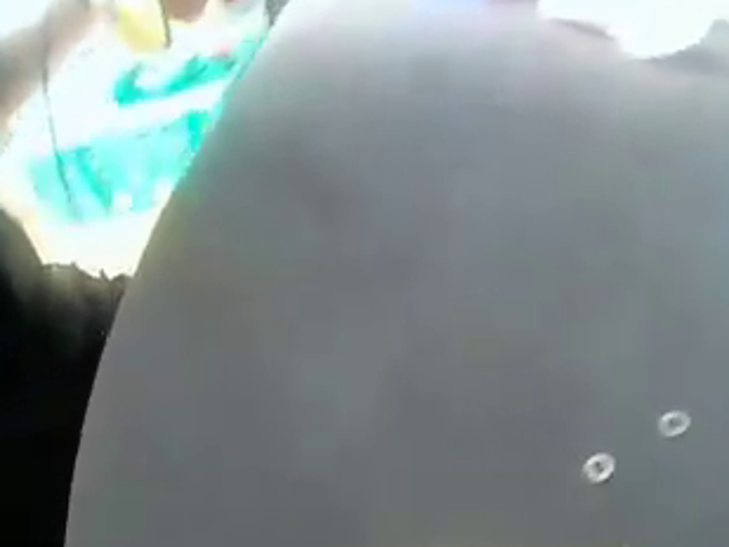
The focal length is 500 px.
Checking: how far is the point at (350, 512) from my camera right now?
about 16.1 centimeters
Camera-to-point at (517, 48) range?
about 33.7 centimeters
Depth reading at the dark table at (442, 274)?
about 21.6 centimeters
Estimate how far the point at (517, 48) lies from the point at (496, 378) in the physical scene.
about 26.8 centimeters
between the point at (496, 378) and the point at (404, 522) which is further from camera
the point at (496, 378)
